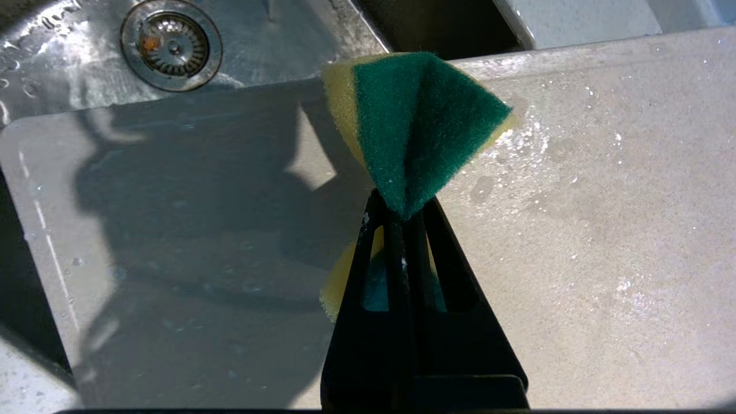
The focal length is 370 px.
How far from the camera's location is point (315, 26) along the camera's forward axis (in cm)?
55.6

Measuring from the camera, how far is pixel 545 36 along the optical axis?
0.426 m

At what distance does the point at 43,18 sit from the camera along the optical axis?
0.460 m

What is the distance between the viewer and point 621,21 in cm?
45.5

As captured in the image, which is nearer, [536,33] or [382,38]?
[536,33]

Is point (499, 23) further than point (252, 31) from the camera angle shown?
No

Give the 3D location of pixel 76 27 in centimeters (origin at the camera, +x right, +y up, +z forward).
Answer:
(-37.2, 23.6, 47.3)

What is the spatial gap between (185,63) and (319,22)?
0.660 feet

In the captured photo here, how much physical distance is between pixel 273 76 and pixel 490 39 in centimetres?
30.0

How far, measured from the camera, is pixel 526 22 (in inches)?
16.49

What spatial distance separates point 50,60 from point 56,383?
16.10 inches

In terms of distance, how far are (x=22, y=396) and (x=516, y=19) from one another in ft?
1.838

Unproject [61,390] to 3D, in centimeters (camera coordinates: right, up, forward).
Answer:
(-22.7, -13.1, 27.5)

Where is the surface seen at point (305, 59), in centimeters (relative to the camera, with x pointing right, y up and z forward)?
(-9.4, 22.8, 55.4)

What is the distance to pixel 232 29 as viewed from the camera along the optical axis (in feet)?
1.726

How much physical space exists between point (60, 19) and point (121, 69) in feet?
0.280

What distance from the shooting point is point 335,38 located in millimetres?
561

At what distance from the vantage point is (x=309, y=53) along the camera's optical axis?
55.5 cm

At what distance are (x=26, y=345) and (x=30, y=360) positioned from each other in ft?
0.039

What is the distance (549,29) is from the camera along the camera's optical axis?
42.8 centimetres
